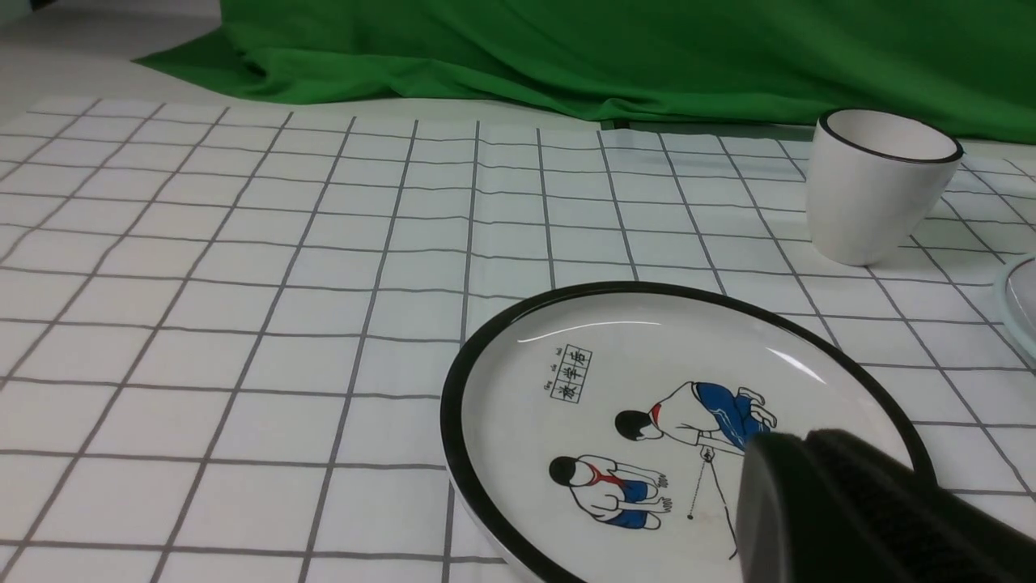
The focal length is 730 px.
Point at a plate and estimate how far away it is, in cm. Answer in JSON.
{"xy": [620, 381], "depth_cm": 32.4}
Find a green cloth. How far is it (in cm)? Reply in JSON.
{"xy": [620, 59], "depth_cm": 60.0}
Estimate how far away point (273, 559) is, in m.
0.247
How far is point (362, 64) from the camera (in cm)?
58.6
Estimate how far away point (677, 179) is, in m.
0.515
